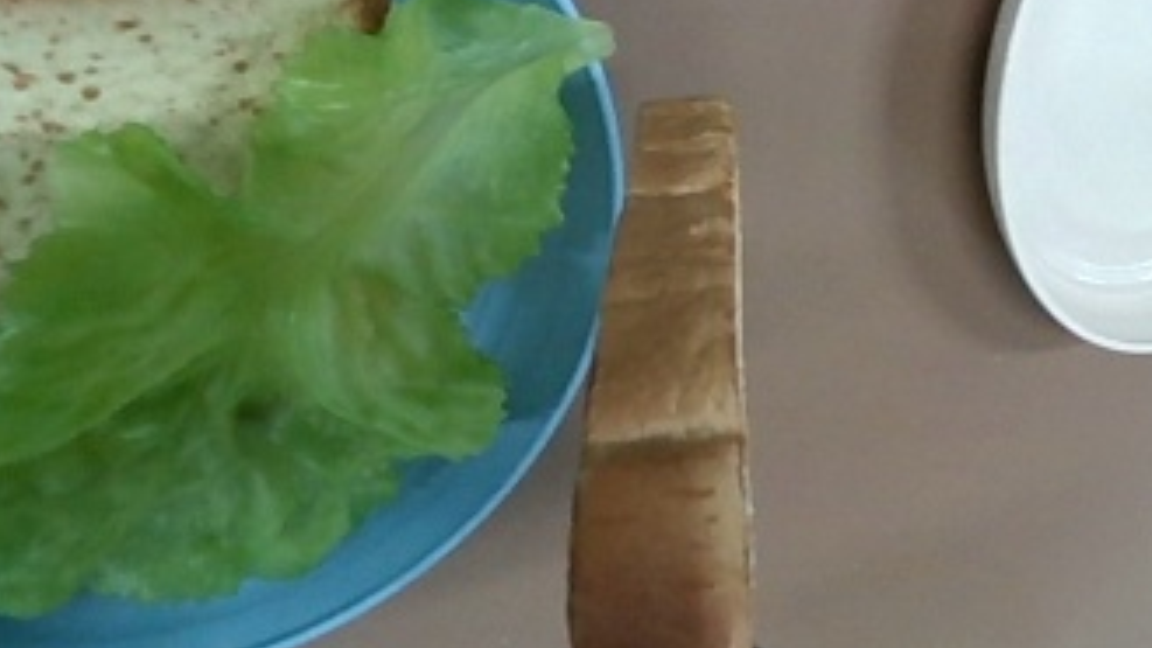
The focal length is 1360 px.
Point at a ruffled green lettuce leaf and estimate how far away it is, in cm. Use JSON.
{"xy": [236, 306], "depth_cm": 26.2}
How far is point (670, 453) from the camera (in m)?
0.14
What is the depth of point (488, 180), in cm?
27.8
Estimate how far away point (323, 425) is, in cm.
28.1
